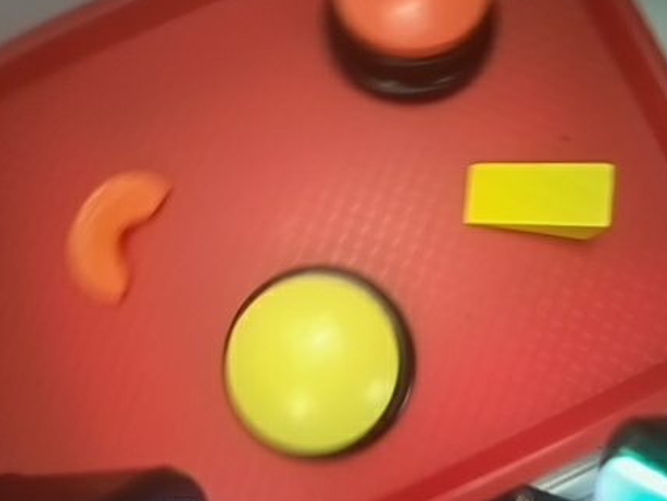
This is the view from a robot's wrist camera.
**Please work out how wide the yellow button seen at column 317, row 364 is.
[A] 0.116 m
[B] 0.080 m**
B

**Estimate the wedge's real width, not how big it looks in the image.
[A] 0.033 m
[B] 0.015 m**
A

**Say the depth of the crescent.
[A] 0.131 m
[B] 0.242 m
[C] 0.449 m
[D] 0.071 m**
B

